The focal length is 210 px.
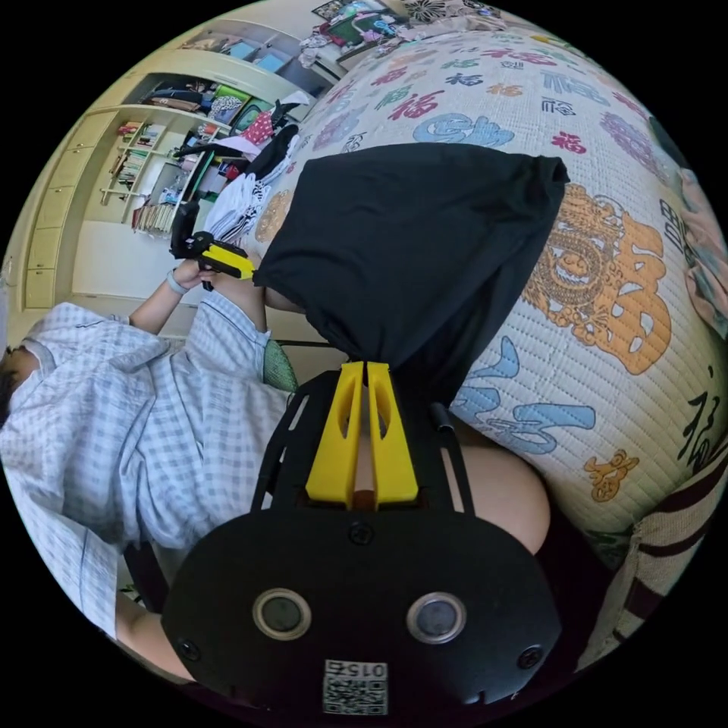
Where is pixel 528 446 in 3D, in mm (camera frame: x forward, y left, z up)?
(139, -137, -64)

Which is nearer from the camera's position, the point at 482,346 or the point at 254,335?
the point at 482,346

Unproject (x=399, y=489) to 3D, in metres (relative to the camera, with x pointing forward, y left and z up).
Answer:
(0.059, -0.011, -0.037)

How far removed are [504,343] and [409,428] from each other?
0.411 ft

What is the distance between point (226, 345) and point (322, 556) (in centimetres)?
40.6

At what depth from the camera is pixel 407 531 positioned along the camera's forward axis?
4.4 centimetres

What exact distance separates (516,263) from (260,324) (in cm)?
46.7

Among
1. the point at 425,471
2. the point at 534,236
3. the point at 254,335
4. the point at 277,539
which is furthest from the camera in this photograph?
the point at 254,335

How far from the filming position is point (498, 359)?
0.500 feet

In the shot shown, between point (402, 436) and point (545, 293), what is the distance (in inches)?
6.40

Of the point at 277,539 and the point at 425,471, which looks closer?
the point at 277,539

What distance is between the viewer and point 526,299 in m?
0.14

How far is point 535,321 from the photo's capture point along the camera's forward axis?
13.2cm

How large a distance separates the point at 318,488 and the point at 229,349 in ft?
1.24

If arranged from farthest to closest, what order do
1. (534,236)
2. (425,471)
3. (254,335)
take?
(254,335) > (534,236) > (425,471)

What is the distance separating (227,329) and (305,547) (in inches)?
17.05

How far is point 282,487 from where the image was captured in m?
0.06

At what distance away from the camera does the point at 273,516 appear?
46 mm

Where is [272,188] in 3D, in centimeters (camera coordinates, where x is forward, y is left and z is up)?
(46.3, 27.4, 54.0)

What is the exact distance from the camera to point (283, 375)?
0.35 m

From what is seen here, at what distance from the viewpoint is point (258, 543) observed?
3.9 cm

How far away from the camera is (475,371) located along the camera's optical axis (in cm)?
16.6

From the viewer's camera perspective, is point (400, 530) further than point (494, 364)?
No
